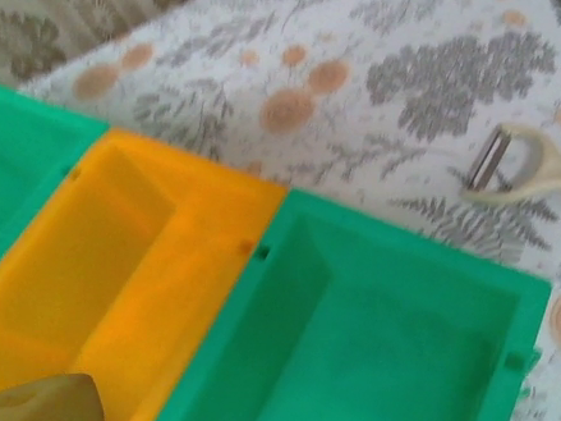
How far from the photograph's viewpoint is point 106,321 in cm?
31.8

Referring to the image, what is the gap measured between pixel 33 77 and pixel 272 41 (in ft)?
0.77

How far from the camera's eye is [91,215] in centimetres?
28.7

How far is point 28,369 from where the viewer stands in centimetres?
28.6

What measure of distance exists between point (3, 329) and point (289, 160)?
0.19 m

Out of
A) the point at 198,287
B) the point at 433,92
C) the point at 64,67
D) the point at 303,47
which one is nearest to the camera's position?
the point at 198,287

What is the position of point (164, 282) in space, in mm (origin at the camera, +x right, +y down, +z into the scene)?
(-72, 44, 320)

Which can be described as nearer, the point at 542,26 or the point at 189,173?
the point at 189,173

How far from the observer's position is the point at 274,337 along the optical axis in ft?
0.81

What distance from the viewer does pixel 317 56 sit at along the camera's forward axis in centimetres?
38.2

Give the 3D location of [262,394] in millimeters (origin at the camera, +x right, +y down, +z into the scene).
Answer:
(-9, 95, 260)

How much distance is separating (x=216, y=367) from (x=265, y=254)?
52 mm

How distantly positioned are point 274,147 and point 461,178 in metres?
0.13

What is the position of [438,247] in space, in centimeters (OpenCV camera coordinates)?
(6.5, 1.5, 20.0)

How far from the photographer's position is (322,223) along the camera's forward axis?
0.23 metres

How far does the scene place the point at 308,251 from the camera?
25.0 centimetres

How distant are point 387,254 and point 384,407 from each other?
0.287ft

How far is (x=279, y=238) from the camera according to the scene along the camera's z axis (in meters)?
0.22

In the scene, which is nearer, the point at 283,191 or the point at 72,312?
the point at 283,191

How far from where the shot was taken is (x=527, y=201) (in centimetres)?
27.9

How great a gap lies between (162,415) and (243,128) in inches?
8.61

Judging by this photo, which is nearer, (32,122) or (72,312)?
(72,312)

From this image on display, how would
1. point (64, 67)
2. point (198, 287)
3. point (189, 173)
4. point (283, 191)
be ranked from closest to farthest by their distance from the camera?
1. point (283, 191)
2. point (189, 173)
3. point (198, 287)
4. point (64, 67)
